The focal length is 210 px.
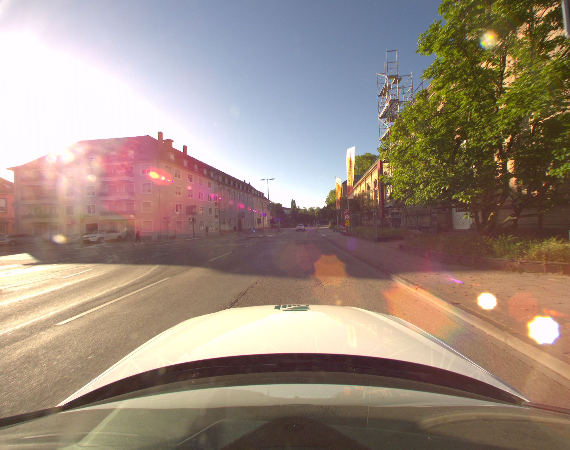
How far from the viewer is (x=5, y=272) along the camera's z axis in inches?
345

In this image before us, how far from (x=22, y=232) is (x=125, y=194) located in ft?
61.4

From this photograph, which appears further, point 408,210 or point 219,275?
point 408,210

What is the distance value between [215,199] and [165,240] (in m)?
18.7

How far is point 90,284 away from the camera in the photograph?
593 cm

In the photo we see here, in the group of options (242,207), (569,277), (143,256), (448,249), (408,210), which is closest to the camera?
(569,277)

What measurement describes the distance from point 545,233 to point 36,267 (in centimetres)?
2096

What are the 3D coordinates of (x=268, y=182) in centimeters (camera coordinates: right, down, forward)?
(-330, -657, 3411)

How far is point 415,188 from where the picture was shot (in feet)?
24.4

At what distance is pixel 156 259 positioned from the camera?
10.5 meters

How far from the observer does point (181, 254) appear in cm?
1206

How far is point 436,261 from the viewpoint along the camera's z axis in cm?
700

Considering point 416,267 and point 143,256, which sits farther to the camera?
point 143,256

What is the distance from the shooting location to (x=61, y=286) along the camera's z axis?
5.93 m

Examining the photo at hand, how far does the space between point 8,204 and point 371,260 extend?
189ft

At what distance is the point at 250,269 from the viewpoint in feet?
24.2

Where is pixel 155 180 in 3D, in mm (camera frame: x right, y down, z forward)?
(-18930, -6004, 30136)

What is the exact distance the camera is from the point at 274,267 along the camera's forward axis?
751 centimetres

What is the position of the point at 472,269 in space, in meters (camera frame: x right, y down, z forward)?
(4.97, 1.21, 5.78)

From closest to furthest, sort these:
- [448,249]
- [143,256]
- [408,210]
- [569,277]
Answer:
[569,277]
[448,249]
[143,256]
[408,210]

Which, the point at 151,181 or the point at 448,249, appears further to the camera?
the point at 151,181

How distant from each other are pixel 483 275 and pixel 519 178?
291 centimetres

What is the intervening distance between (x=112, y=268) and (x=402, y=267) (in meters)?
10.5
